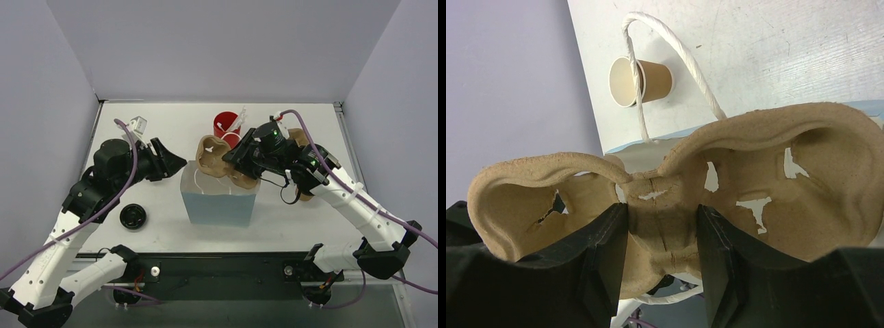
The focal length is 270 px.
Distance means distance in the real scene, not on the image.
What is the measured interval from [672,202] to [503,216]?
103 millimetres

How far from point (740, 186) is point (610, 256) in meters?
0.091

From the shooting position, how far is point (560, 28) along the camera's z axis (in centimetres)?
75.6

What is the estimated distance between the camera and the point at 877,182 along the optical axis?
0.117m

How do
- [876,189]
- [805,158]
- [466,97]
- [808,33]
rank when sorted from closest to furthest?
[876,189]
[805,158]
[808,33]
[466,97]

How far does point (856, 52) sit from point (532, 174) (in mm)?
372

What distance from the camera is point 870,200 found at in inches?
4.79

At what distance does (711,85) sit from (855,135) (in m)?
0.377

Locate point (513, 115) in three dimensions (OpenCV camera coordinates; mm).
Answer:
(-373, -119, 663)

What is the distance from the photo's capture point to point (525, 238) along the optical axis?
0.166m

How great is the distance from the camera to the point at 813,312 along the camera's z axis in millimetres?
40

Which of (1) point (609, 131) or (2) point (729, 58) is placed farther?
(1) point (609, 131)

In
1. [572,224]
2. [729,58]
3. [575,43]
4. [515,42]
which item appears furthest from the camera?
[575,43]

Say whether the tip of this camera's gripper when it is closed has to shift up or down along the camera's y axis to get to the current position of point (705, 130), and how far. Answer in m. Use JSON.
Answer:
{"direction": "up", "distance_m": 0.033}

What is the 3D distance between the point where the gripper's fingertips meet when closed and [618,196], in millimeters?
26

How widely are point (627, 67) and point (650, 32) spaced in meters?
0.113

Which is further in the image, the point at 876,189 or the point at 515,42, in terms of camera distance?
the point at 515,42

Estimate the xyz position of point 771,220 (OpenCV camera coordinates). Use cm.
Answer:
(6.2, 3.3, 15.5)

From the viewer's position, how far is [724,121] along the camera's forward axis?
11.7 centimetres

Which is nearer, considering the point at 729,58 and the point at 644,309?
the point at 729,58

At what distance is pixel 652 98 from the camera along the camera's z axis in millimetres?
505

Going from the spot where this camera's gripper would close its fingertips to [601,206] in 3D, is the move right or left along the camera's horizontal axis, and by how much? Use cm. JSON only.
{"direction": "left", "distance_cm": 3.6}

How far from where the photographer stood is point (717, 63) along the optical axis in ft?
1.484

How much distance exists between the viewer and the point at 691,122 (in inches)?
20.49

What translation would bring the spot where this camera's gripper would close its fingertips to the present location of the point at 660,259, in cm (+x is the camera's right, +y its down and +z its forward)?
(0.1, 3.7, 0.5)

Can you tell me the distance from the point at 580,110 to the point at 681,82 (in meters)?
0.386

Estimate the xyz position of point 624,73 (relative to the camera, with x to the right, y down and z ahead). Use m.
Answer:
(-0.074, -0.168, 0.506)
